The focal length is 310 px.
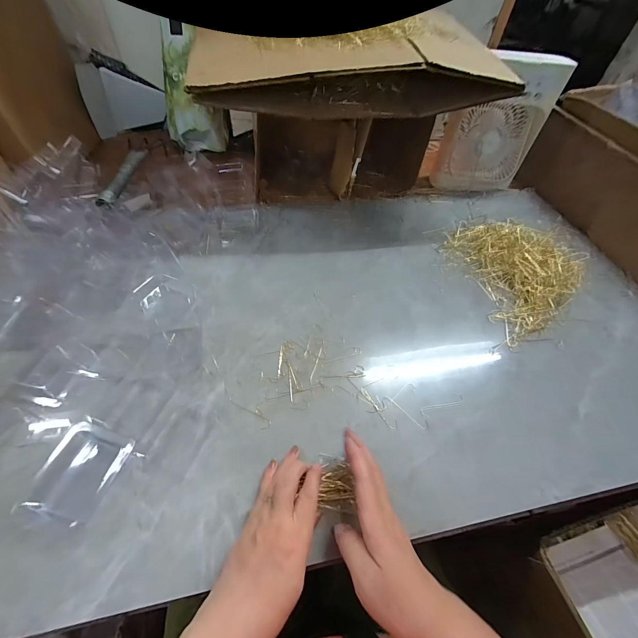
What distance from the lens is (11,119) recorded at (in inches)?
21.59

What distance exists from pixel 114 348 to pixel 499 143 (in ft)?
2.838

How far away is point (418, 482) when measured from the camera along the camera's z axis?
346 mm

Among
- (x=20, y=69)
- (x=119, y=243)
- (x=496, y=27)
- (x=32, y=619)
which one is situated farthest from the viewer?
(x=496, y=27)

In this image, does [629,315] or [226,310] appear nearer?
[226,310]

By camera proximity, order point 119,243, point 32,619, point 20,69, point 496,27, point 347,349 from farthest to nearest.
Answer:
1. point 496,27
2. point 20,69
3. point 119,243
4. point 347,349
5. point 32,619

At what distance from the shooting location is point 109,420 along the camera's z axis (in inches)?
14.33

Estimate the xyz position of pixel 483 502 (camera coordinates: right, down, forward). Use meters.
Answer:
(0.180, 0.201, 0.341)

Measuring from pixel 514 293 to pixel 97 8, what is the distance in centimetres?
103.9

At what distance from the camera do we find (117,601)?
0.273m

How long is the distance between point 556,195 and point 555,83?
0.244 meters

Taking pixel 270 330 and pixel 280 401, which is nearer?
pixel 280 401

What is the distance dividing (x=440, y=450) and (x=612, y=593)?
450mm

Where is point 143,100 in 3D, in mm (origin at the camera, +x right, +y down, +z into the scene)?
(-463, -579, 824)

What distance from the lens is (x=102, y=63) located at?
2.396ft

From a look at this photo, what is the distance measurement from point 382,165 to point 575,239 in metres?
0.468

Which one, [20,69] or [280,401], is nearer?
[280,401]

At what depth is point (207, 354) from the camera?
425mm

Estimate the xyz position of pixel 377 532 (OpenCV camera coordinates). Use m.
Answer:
(0.048, 0.175, 0.255)

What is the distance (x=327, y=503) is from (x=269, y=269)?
361mm

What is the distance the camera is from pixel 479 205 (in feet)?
2.325

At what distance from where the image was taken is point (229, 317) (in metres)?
0.464

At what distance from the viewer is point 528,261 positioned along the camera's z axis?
0.540 m
